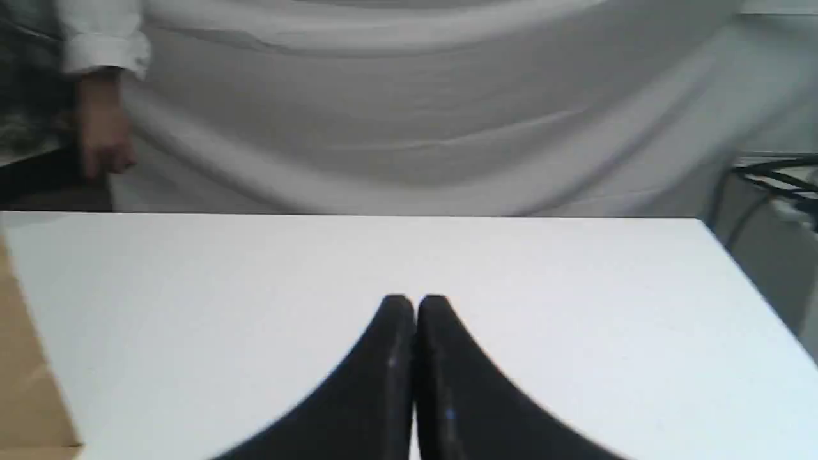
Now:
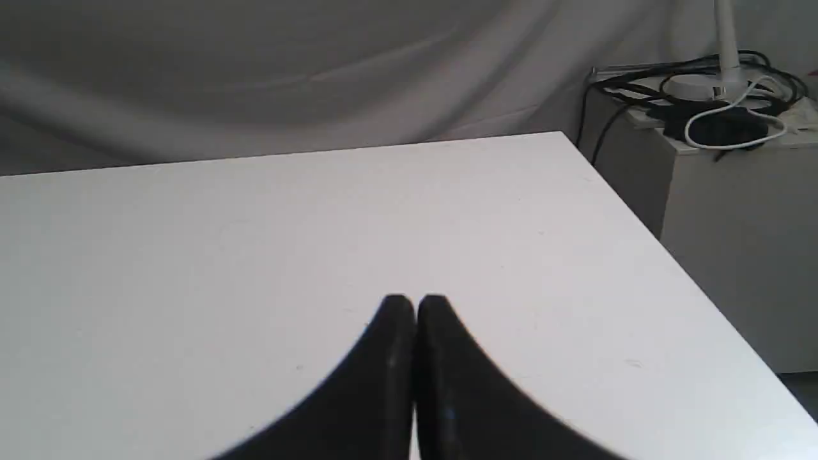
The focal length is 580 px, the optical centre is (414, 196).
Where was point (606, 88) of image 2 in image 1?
[748, 174]
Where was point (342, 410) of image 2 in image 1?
on the gripper
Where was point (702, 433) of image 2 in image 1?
out of view
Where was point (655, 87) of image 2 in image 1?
[804, 178]
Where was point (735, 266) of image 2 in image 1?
out of view
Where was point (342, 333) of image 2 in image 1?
hidden
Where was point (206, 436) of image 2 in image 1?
out of view
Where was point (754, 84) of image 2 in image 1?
out of view
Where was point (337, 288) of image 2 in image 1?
hidden
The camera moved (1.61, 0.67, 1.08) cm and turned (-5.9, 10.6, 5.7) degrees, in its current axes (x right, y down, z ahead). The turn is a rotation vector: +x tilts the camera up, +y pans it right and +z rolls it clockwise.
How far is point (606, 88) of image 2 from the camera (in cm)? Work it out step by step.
In image 1: (748, 174)
Lens distortion: small
With the camera's turn undone = (748, 174) rotated by (5.9, -10.6, -5.7) degrees = (614, 92)
Parallax in x = 614 − 606 = 8 px, too small to triangulate
Depth ≈ 123.4 cm
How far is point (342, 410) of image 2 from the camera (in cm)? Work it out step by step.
In image 1: it moves with the camera, so can't triangulate
Depth ≈ 7.2 cm
